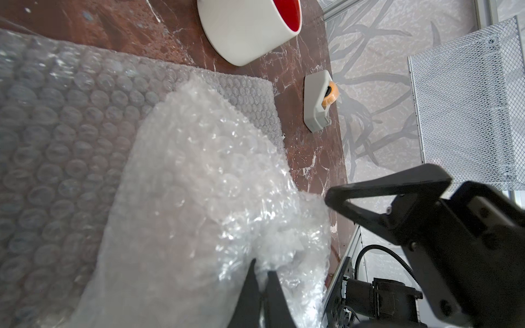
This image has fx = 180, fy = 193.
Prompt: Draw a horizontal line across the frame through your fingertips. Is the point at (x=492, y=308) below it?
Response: Yes.

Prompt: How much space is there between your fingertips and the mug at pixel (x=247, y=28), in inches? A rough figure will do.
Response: Right now, the mug at pixel (x=247, y=28) is 7 inches from the gripper tips.

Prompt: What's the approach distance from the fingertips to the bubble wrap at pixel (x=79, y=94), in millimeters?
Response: Only counting the approach direction, the bubble wrap at pixel (x=79, y=94) is forward of the fingertip plane by 55 millimeters.

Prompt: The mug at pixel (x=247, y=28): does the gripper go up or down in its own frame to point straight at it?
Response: For pointing at the mug at pixel (x=247, y=28), the required vertical shift in the gripper's own frame is up.

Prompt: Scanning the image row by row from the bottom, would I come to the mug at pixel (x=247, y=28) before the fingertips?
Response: No.

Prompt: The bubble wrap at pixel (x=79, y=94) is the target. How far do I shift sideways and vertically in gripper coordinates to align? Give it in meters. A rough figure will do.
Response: The alignment correction needed for the bubble wrap at pixel (x=79, y=94) in the end effector's frame is 0.11 meters left and 0.07 meters up.

